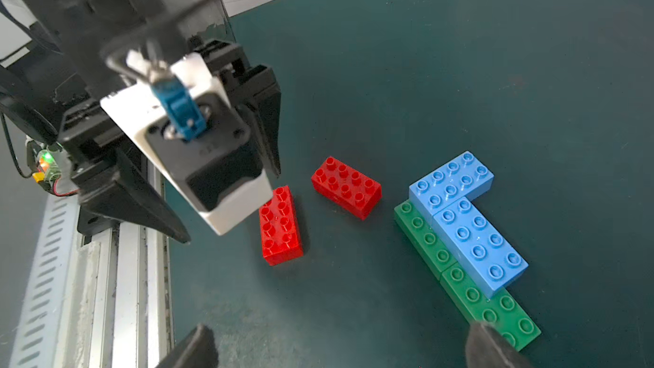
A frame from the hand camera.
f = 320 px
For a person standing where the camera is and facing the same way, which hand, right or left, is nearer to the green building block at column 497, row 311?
right
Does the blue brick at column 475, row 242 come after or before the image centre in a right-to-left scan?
before
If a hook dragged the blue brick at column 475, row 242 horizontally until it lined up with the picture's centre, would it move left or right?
left
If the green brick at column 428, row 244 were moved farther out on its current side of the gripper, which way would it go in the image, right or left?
right
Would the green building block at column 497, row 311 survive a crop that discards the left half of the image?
yes
